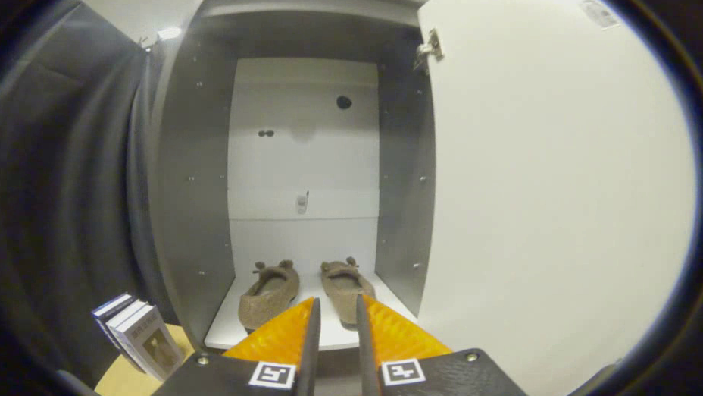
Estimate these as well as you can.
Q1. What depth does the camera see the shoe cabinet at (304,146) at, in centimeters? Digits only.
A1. 54.5

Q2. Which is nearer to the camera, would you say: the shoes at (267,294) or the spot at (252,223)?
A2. shoes at (267,294)

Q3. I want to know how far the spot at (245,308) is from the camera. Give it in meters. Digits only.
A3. 0.294

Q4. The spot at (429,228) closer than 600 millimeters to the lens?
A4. Yep

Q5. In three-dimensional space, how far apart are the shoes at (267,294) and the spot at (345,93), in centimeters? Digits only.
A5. 52.6

